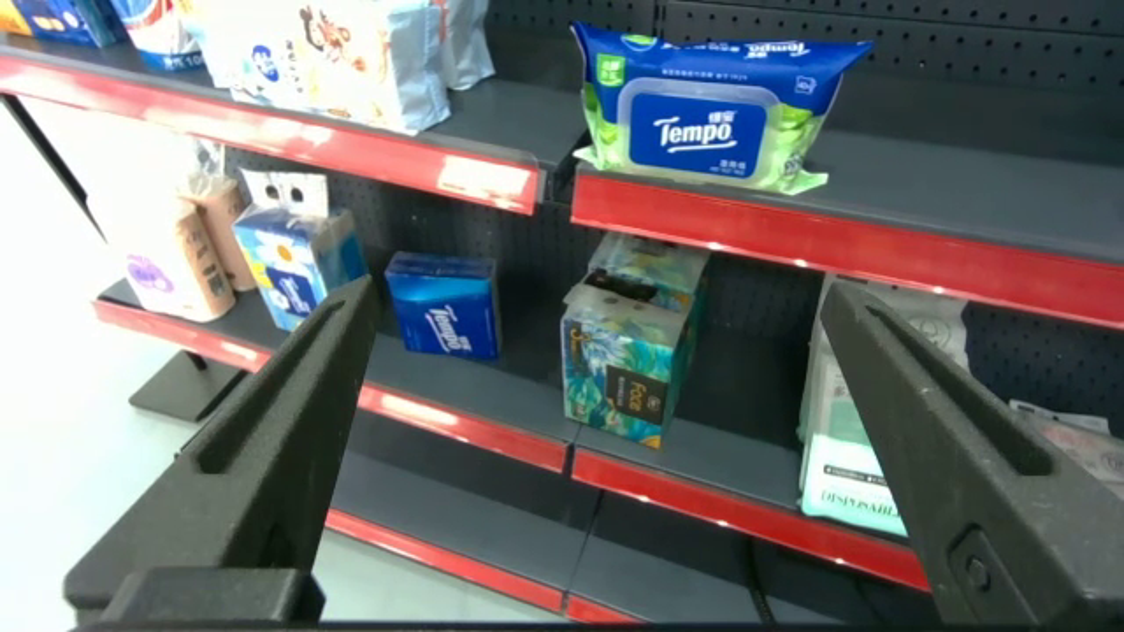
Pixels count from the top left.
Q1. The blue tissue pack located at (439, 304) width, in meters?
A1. 0.151 m

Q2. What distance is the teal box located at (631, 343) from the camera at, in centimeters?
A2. 62.4 cm

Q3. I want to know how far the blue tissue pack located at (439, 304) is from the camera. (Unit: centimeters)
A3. 79.4 cm

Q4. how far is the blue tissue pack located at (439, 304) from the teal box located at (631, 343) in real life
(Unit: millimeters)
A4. 300 mm

